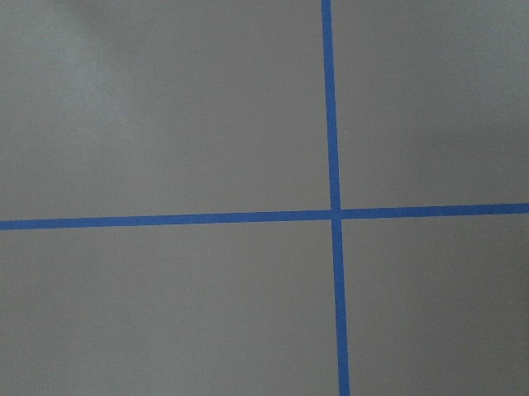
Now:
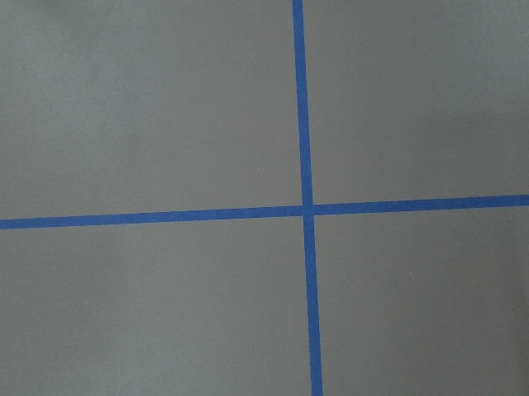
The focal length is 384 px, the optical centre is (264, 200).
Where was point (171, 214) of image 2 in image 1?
[205, 217]
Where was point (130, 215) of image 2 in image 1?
[165, 217]
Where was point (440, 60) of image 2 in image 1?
[458, 79]
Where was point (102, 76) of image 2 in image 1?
[141, 85]
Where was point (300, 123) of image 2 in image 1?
[329, 133]
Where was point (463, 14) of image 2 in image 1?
[477, 38]
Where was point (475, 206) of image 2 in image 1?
[490, 213]
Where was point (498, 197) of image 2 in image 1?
[510, 205]
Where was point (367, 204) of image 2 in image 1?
[391, 209]
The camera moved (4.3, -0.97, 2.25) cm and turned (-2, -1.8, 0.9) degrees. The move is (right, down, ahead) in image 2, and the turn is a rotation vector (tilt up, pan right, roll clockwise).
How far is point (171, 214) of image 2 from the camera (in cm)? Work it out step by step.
Same point in image 1: (205, 217)
Lens distortion: small
With the camera's turn undone = (205, 217) rotated by (2, 1.8, -0.9) degrees = (218, 204)
Disparity in x = 218 - 171 = 47 px
Pixels from centre = 218 - 264 = -46 px
Depth = (focal length * move right - pixels from centre * move ahead) / disparity = (384 * 4.3 - (-46) * 2.25) / 47 = (1651.2 - (-103.5)) / 47 = 1754.7 / 47 = 37.3 cm
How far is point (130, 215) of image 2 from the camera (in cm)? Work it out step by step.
Same point in image 1: (165, 217)
Lens distortion: small
With the camera's turn undone = (165, 217) rotated by (2, 1.8, -0.9) degrees = (178, 205)
Disparity in x = 178 - 130 = 48 px
Pixels from centre = 178 - 264 = -86 px
Depth = (focal length * move right - pixels from centre * move ahead) / disparity = (384 * 4.3 - (-86) * 2.25) / 48 = (1651.2 - (-193.5)) / 48 = 1844.7 / 48 = 38.4 cm
